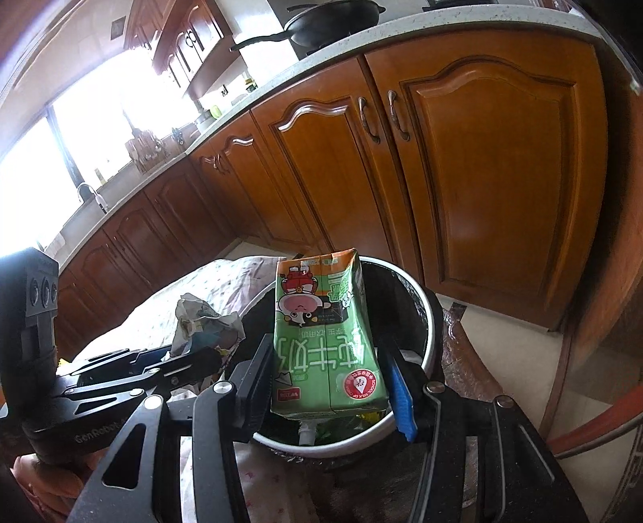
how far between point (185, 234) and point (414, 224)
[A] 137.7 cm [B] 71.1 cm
A
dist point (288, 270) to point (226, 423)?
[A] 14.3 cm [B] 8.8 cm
B
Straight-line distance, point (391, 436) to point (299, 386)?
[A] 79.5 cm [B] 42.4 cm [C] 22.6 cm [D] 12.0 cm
D
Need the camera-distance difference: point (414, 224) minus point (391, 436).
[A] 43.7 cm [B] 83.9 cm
A
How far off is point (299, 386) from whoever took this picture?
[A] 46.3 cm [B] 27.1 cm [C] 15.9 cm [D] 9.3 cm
D
